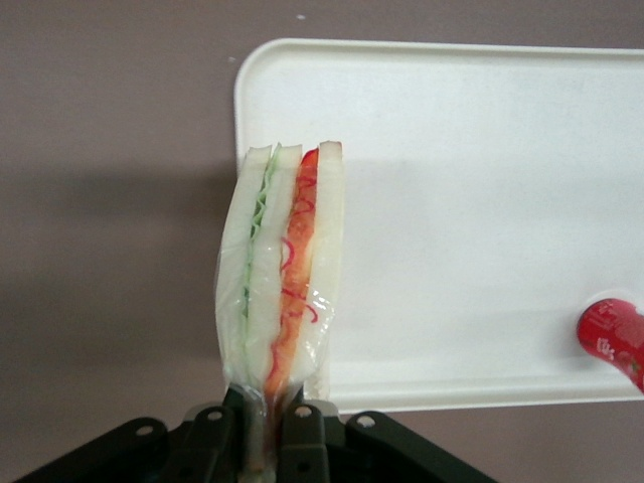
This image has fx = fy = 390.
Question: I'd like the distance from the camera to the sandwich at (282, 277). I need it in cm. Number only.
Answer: 13.7

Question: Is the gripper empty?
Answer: No, it is holding a wrapped sandwich.

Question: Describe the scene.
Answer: A black gripper holds a sandwich in clear wrapping, with green and orange-red layers between white bread. Behind it, a white rectangular tray lies on a plain greyish-brown surface. A red object with white markings is partly visible on the tray at the right edge.

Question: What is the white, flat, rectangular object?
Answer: A tray

